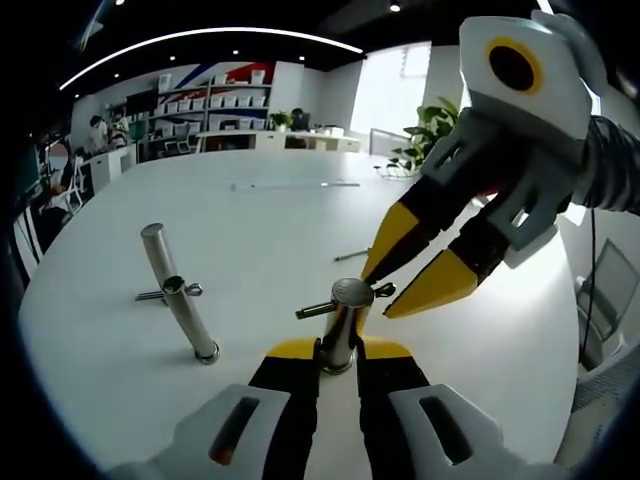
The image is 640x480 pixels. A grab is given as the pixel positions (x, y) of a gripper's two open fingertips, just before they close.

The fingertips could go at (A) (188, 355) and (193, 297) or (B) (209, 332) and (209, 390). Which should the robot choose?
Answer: A

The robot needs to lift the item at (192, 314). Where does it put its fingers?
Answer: [[194, 350], [199, 301]]

